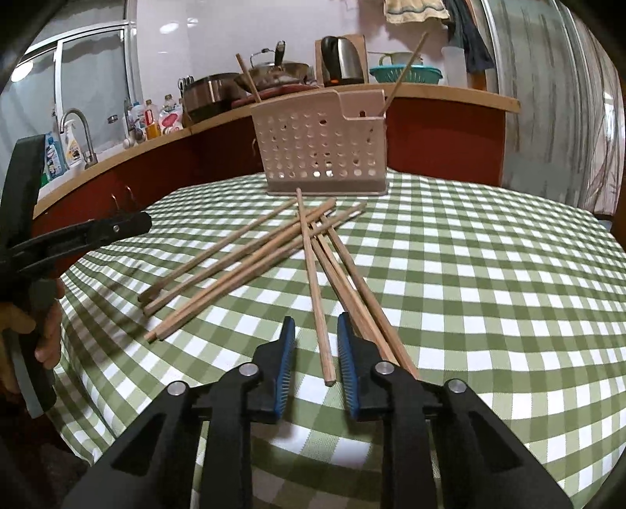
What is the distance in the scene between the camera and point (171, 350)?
140mm

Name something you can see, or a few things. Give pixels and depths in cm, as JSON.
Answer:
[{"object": "green-and-white tablecloth", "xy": [489, 274], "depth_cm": 15.7}, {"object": "beige perforated utensil holder", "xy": [325, 148], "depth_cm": 28.5}]

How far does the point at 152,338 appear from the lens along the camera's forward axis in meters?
0.146

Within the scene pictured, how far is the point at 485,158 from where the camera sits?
0.474m

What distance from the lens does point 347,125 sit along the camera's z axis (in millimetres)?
257

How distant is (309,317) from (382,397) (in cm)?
8.9

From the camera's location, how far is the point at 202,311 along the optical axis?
168mm

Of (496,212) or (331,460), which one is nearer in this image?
(331,460)

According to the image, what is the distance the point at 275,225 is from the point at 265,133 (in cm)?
14.7

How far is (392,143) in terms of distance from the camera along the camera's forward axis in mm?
569

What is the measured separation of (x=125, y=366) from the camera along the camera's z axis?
0.127 metres

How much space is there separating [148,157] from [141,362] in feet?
2.768

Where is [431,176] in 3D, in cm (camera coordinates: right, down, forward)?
(32.4, -24.3, 57.9)

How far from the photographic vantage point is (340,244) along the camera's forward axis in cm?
20.9

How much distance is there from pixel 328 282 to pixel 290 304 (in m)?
0.035

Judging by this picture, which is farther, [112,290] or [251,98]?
[251,98]

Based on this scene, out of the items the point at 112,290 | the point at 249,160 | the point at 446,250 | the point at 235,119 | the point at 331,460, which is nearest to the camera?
the point at 331,460

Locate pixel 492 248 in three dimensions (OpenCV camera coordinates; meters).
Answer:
(0.169, -0.015, 0.182)
